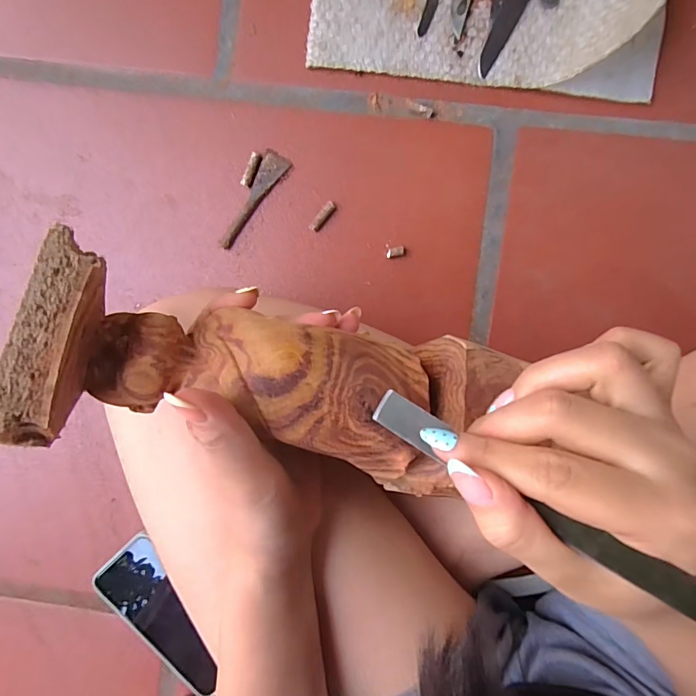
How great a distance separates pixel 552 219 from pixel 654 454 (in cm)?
29.2

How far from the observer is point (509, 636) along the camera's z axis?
0.318 metres

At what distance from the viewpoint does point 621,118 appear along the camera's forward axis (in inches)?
14.82

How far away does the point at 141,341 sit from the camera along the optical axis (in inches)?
6.76

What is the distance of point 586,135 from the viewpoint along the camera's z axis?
382 millimetres

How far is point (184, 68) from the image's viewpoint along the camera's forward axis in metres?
0.413

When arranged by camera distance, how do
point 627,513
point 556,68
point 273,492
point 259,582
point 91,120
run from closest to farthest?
point 627,513 → point 273,492 → point 259,582 → point 556,68 → point 91,120

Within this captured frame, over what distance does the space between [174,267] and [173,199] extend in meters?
0.066

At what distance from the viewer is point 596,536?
0.498 ft

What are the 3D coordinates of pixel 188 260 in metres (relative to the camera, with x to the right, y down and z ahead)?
(-0.153, -0.084, 0.408)

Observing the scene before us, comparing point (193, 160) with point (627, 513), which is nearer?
point (627, 513)

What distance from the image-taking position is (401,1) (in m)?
0.385

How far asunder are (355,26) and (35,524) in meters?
0.562

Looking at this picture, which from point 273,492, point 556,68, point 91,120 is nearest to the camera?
point 273,492

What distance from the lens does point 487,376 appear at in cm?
22.5

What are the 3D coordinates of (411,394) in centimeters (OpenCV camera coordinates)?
(3.2, 2.3, 21.2)

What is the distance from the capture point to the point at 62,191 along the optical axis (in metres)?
0.418

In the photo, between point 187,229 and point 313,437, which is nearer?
point 313,437

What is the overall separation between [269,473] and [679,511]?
14.9 centimetres

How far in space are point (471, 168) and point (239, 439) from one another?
0.336 m

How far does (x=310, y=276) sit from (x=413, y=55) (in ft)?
0.717

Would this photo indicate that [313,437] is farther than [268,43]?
No

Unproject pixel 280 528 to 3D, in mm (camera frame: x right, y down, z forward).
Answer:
(-31, 84, 198)
